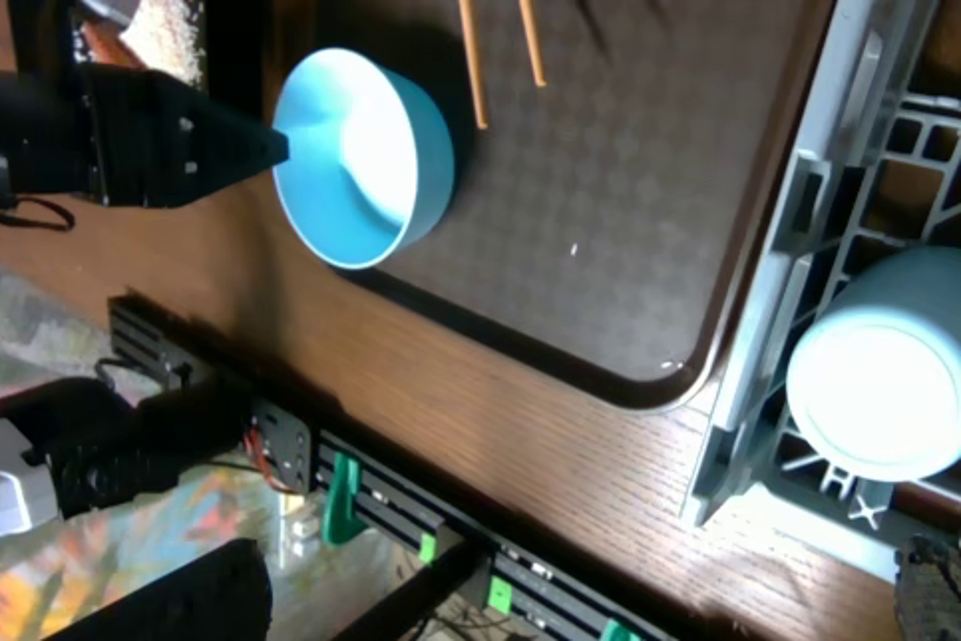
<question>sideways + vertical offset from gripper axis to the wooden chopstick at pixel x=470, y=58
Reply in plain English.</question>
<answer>Move the gripper 45 mm to the left and 72 mm up.</answer>
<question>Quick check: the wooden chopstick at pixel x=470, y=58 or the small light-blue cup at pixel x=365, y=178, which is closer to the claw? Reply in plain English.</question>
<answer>The wooden chopstick, it's closer.</answer>
